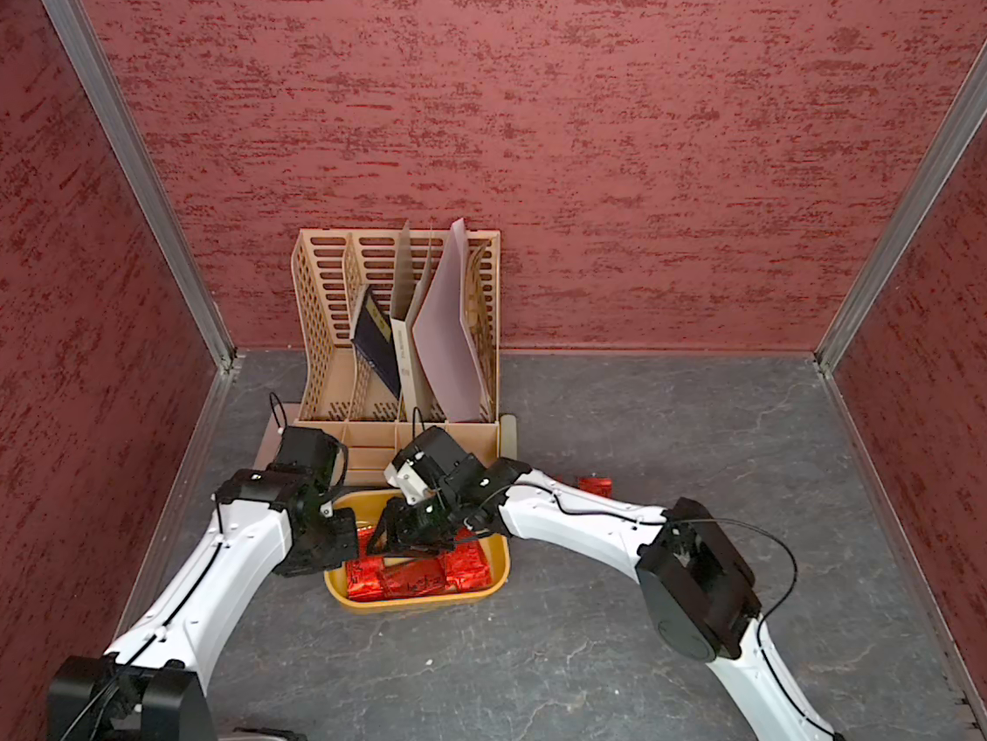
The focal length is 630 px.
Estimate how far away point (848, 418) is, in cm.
120.2
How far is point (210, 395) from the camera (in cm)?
122.9
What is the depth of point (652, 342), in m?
1.265
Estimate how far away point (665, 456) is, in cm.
108.4
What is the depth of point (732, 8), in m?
0.800
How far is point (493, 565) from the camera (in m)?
0.911
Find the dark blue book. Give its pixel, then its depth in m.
(373, 334), 1.015 m
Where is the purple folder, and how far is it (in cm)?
(445, 333), 96.5 cm
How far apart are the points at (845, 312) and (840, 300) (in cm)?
2.5
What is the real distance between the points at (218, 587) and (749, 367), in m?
1.041
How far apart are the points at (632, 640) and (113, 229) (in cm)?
95.1
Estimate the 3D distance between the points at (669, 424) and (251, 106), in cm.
83.1
